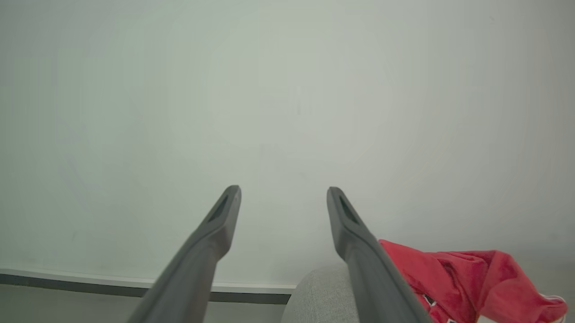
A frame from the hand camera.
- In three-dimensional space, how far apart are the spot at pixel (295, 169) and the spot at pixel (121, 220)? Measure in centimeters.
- Roughly 50.8 cm in a straight line.
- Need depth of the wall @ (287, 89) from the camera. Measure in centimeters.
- The depth is 52.2 cm.
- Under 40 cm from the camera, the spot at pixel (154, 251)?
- No.
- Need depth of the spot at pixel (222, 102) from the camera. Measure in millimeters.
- Close to 525 mm.
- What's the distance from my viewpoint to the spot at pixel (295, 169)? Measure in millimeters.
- Looks like 580 mm.
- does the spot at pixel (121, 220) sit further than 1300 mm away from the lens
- No.
